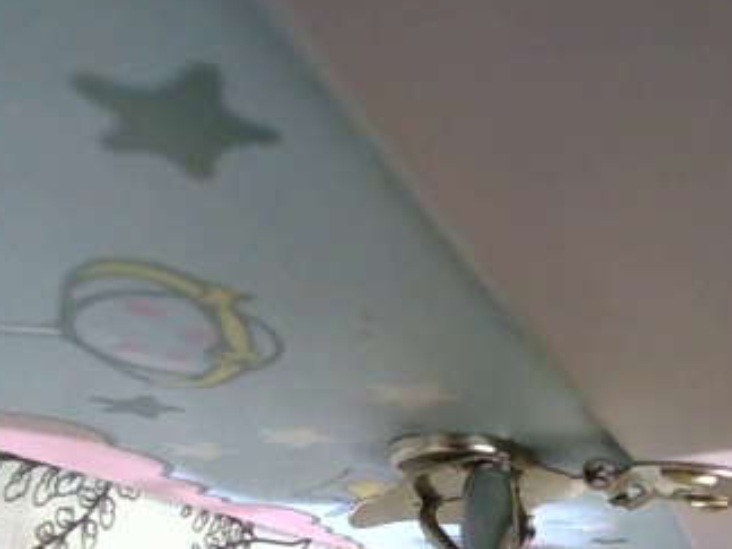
1. Which lies at a shorter distance from the camera: the spot at pixel (204,14) or the spot at pixel (651,437)?
spot at pixel (204,14)
2. I'm trying to tell which is farther from the camera, the spot at pixel (242,473) or the spot at pixel (656,468).
spot at pixel (242,473)
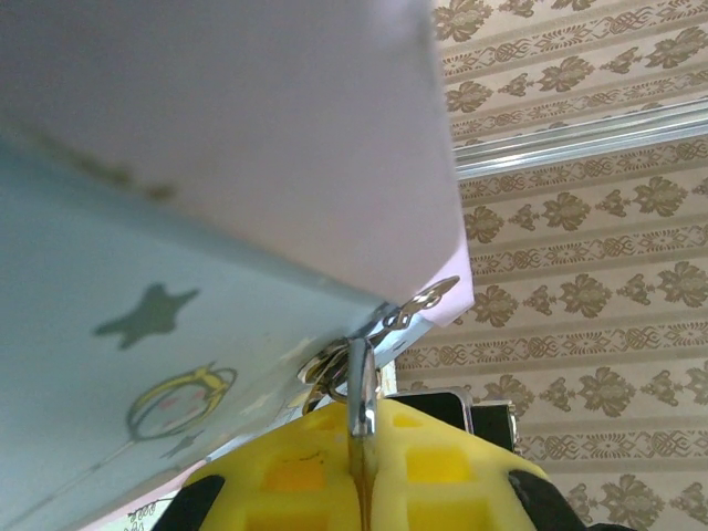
3. Which lies at a shorter distance from the camera: the spot at pixel (578,301) or the spot at pixel (547,493)?
spot at pixel (547,493)
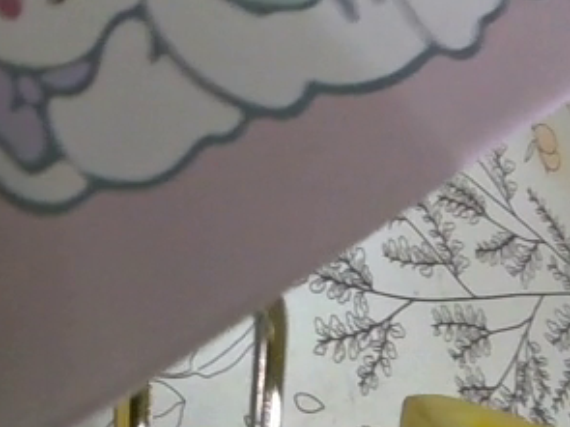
4. Which lies at a shorter distance from the camera: the spot at pixel (16,381) or the spot at pixel (228,356)?
spot at pixel (16,381)
